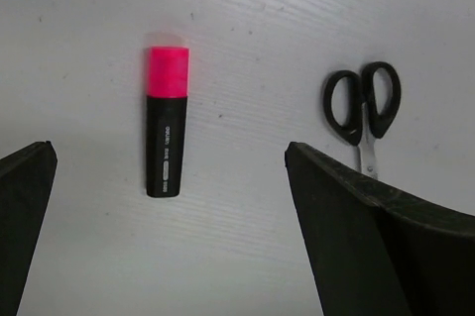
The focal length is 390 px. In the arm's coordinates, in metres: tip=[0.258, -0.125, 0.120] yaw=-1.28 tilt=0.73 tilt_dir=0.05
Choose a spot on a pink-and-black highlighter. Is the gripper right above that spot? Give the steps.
Pink-and-black highlighter: at (166, 124)
Spot straight below the gripper: (139, 100)
Error right in the image ≈ 0.016 m
Error up in the image ≈ -0.014 m
Image right, in the arm's axes = (cos(yaw), sin(yaw)) = (cos(-1.28), sin(-1.28)) = (0.287, -0.958)
Image up, in the arm's axes = (-sin(yaw), cos(yaw)) = (0.958, 0.287)
Move = error right × image right + error up × image up = 0.016 × (0.287, -0.958) + (-0.014) × (0.958, 0.287) = (-0.009, -0.019) m
New position = tip + move = (0.258, -0.125) + (-0.009, -0.019) = (0.249, -0.144) m
Distance to move = √((-0.009)² + (-0.019)²) = 0.021 m
Lined up (within 0.02 m)? 0.021 ≥ 0.02, so no
